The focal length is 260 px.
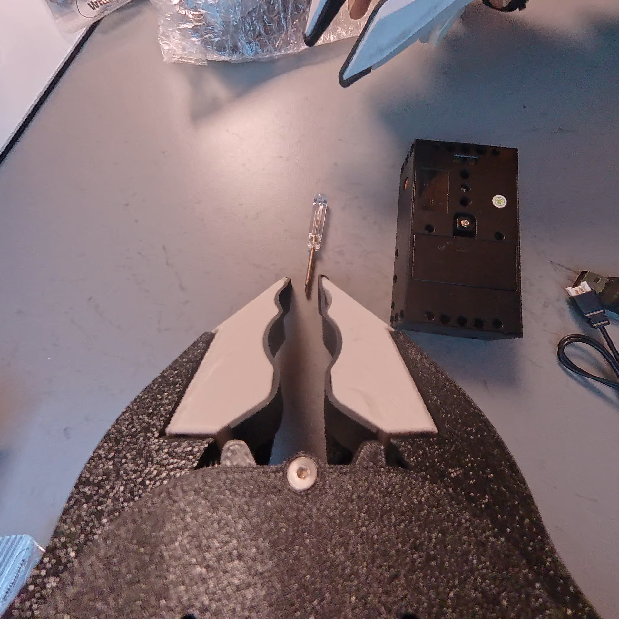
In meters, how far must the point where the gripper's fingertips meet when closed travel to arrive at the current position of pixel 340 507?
0.117

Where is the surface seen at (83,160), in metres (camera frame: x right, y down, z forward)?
(-0.148, -0.098, 0.170)

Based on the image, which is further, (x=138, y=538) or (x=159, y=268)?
(x=159, y=268)

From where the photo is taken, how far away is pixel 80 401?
5.60 inches

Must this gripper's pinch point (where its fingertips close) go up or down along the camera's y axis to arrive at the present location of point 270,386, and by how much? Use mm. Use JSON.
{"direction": "down", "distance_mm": 37}

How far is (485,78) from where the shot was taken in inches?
7.08

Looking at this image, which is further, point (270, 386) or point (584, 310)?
point (584, 310)

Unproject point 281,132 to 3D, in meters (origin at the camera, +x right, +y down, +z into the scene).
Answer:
(-0.019, -0.119, 0.174)

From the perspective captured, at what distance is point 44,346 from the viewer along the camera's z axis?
148mm

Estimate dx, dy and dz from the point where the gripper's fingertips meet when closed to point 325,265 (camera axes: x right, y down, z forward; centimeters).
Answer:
(0.9, -1.2, 0.4)

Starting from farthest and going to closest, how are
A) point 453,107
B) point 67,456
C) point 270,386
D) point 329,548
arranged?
point 453,107 > point 67,456 > point 270,386 > point 329,548

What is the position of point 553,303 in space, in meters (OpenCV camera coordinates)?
(0.141, -0.003, 0.150)

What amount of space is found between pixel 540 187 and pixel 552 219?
0.022 meters

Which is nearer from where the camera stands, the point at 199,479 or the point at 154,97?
the point at 199,479

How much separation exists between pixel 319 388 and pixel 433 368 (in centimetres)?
7.4

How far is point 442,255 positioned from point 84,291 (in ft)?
0.666

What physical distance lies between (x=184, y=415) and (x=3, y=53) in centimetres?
29.9

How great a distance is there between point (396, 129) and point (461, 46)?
84 millimetres

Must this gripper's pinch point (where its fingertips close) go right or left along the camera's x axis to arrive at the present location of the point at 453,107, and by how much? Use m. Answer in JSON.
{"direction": "right", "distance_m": 0.097}

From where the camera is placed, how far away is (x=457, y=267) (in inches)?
5.13

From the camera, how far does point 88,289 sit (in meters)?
0.154

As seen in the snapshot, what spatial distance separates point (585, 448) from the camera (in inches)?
5.31

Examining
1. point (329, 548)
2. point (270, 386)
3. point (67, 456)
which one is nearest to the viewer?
point (329, 548)

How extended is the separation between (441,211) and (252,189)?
0.369 ft

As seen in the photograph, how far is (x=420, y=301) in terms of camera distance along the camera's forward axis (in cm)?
12.7

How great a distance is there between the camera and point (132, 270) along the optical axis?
0.156m

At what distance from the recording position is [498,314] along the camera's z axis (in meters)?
0.125
